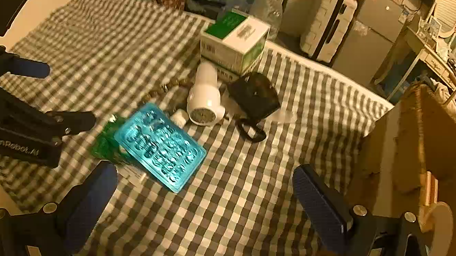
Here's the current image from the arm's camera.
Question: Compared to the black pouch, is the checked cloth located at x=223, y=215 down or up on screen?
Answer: down

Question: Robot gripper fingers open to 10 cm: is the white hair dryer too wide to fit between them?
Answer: no

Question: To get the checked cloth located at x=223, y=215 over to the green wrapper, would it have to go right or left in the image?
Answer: left

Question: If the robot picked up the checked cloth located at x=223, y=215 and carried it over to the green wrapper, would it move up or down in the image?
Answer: up

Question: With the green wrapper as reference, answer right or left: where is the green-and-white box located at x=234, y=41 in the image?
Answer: right

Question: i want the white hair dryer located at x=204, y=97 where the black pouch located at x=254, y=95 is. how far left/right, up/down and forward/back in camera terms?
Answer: right 6.9 cm, then up 0.3 cm, then forward 2.5 cm

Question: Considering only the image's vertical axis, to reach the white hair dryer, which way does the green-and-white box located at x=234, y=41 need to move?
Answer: down

